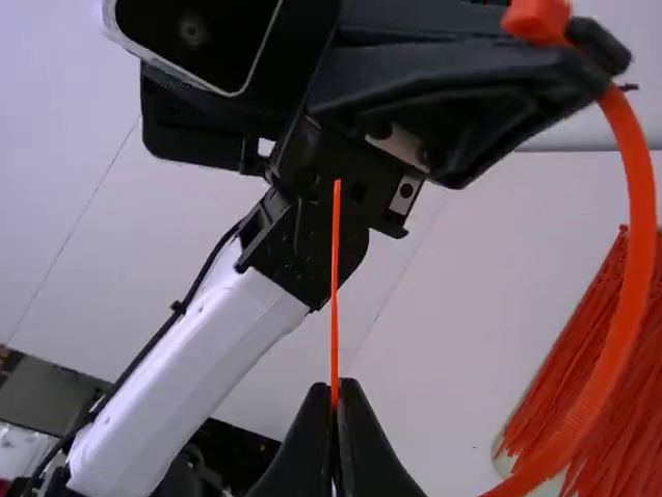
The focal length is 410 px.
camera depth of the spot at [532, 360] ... 560mm.
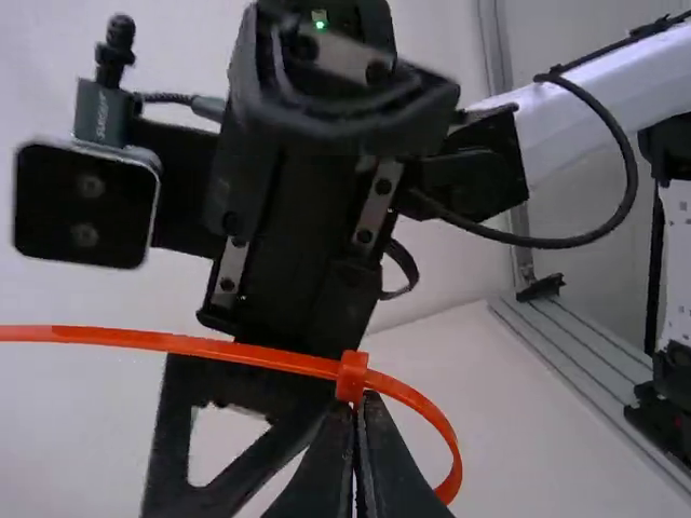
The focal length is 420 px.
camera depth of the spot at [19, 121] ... 667mm.
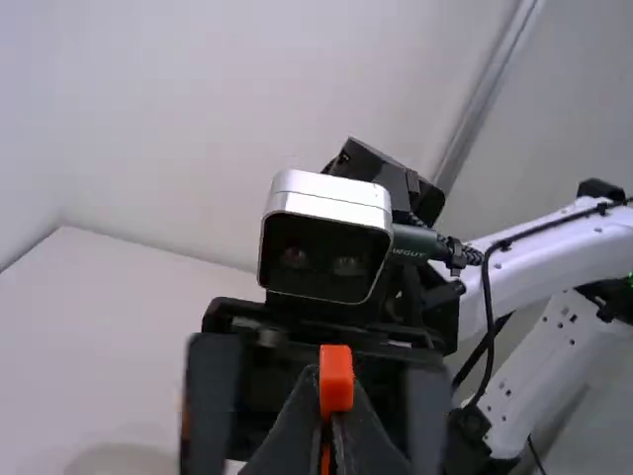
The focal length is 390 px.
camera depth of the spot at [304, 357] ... 159mm.
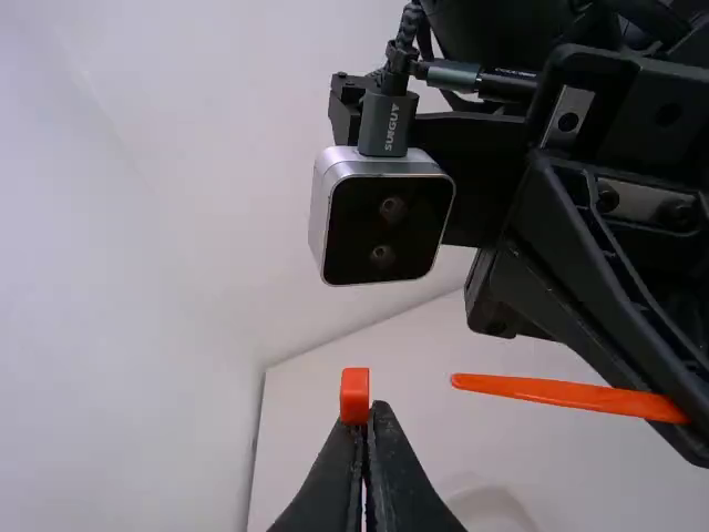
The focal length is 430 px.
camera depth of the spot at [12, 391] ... 419mm.
